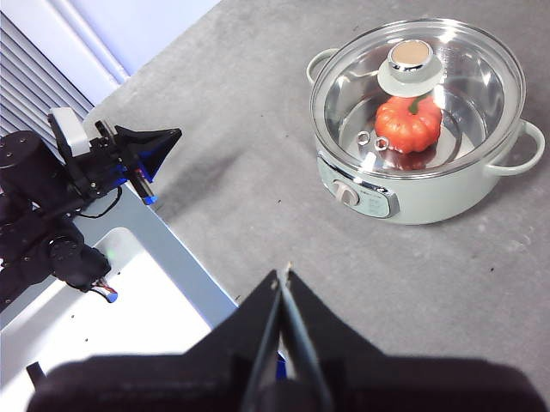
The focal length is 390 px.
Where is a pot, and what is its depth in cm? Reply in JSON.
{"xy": [412, 193], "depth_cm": 44.3}
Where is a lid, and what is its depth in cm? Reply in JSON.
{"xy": [412, 69], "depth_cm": 41.1}
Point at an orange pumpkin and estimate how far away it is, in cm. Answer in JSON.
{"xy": [410, 123], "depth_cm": 47.7}
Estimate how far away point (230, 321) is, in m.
0.09
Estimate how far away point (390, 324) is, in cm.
47.4
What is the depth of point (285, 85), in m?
0.70
